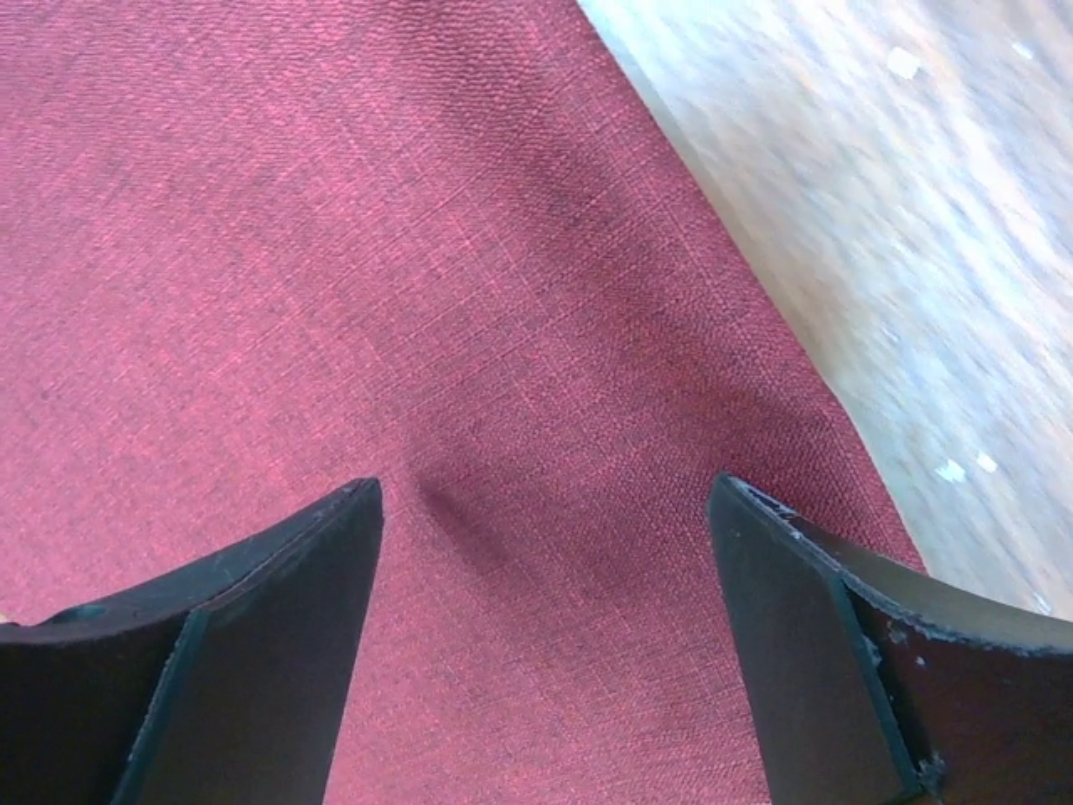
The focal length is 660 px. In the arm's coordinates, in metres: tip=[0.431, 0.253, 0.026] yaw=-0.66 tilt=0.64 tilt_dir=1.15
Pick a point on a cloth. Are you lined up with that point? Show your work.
Cloth: at (326, 244)
Going straight down, the gripper lands at: (549, 481)
Error right in the picture ≈ -0.052 m
Error up in the picture ≈ 0.055 m
Picture right, in the arm's axes = (cos(yaw), sin(yaw)) = (cos(-0.66), sin(-0.66)) = (0.790, -0.613)
Picture up, in the arm's axes = (-sin(yaw), cos(yaw)) = (0.613, 0.790)
Move = error right * picture right + error up * picture up = -0.052 * (0.790, -0.613) + 0.055 * (0.613, 0.790) = (-0.007, 0.075) m
Target = tip + move = (0.431, 0.253) + (-0.007, 0.075) = (0.424, 0.328) m
Distance to move = sqrt((-0.007)^2 + 0.075^2) = 0.075 m
Lined up (within 0.02 m)? 0.075 >= 0.02, so no
